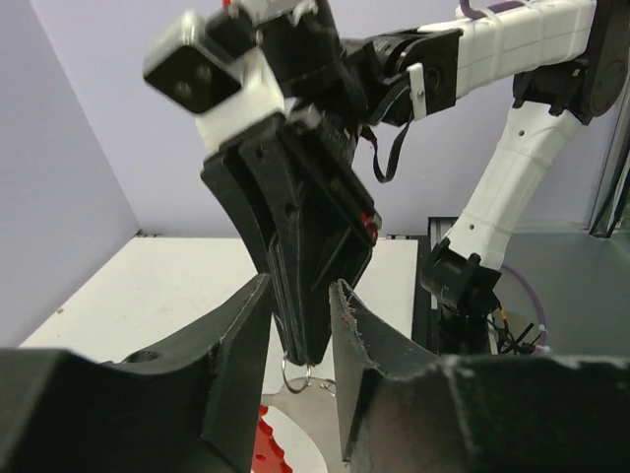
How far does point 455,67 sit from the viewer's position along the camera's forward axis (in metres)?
0.305

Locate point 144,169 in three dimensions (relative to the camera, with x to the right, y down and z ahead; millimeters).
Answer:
(-405, -170, 924)

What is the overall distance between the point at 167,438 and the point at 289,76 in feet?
0.796

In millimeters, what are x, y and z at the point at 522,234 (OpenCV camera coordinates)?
(401, -13, 737)

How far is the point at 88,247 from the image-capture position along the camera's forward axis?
0.869 meters

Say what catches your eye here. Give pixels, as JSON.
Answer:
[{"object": "small wire ring", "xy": [299, 379]}]

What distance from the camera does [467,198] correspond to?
770 millimetres

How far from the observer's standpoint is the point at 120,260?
2.958 ft

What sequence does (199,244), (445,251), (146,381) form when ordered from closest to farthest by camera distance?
(146,381) → (445,251) → (199,244)

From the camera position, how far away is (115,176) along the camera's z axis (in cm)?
95.0

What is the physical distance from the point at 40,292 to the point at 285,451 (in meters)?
0.607

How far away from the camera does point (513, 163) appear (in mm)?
443

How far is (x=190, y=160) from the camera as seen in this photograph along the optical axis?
34.44 inches

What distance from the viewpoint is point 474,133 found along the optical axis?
2.272 ft

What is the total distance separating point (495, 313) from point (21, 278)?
0.837 m

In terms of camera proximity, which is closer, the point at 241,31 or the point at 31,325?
the point at 241,31

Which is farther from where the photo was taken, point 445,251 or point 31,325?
point 31,325

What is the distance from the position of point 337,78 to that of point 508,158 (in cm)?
28.8
